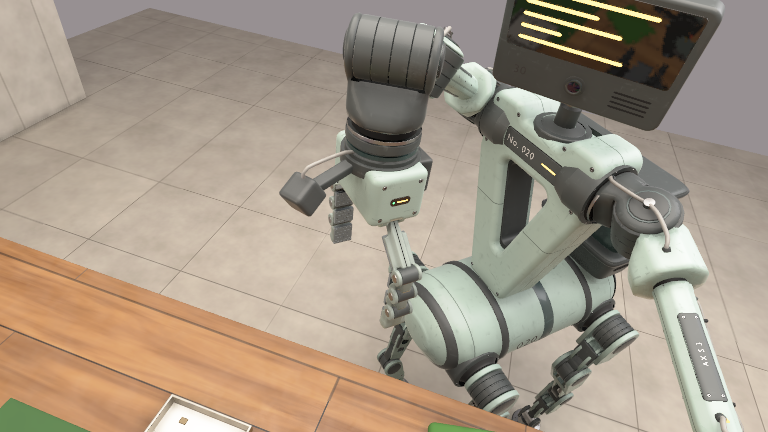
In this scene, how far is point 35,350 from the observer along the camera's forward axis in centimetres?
79.3

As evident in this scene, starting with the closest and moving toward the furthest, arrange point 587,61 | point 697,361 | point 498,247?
1. point 697,361
2. point 587,61
3. point 498,247

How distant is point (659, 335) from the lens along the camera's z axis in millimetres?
1891

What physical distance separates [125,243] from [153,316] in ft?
4.159

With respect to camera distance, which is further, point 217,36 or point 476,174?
point 217,36

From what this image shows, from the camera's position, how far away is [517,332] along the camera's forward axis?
102.3 cm

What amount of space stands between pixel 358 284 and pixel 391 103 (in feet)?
5.326

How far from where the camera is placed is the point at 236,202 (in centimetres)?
222.3

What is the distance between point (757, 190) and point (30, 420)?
11.807 ft

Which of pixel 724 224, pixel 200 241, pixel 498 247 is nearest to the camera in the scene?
pixel 498 247

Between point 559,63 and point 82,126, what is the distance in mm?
2723

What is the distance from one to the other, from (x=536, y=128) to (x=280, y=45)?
3.355 m

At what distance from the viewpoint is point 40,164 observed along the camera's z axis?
227.6cm

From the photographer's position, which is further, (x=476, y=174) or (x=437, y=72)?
(x=476, y=174)

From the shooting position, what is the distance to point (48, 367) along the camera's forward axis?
2.537 feet

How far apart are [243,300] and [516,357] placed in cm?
107.3

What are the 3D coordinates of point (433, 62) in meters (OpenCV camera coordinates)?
(0.034, -0.107, 0.318)

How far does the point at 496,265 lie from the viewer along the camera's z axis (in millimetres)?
992

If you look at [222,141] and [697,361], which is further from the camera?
[222,141]

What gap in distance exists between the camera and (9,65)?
231.0cm

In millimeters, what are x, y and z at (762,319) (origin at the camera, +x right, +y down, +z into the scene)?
(1671, 457, 2023)

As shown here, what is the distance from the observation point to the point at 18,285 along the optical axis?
0.889 m

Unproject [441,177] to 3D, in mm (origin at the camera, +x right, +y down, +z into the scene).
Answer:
(323, -216, 2571)
